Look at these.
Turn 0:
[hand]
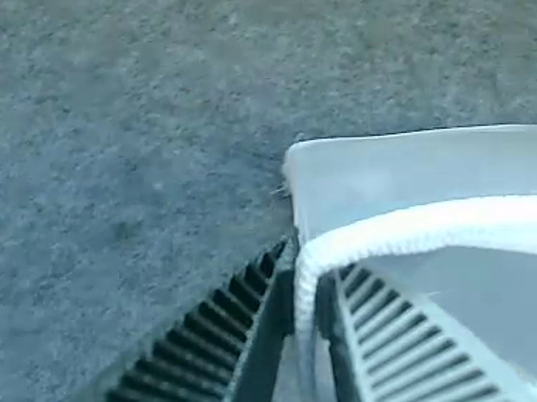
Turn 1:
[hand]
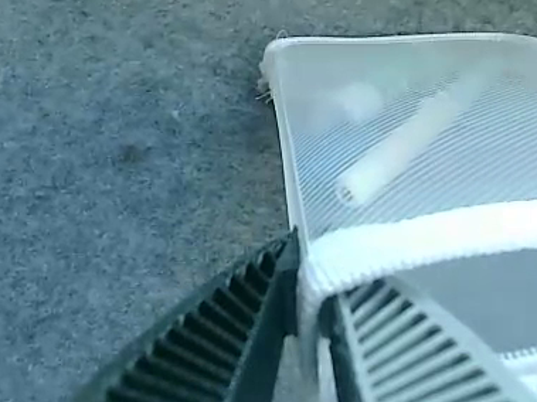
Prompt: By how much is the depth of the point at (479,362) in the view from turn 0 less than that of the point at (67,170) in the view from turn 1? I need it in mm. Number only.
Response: 203

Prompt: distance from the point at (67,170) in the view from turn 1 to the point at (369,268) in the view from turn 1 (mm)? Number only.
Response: 207

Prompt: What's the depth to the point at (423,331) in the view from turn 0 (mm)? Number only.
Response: 99

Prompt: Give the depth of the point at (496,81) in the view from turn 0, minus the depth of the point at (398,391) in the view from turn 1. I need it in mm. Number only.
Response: 219

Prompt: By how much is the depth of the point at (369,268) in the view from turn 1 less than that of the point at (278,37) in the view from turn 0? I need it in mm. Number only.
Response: 226

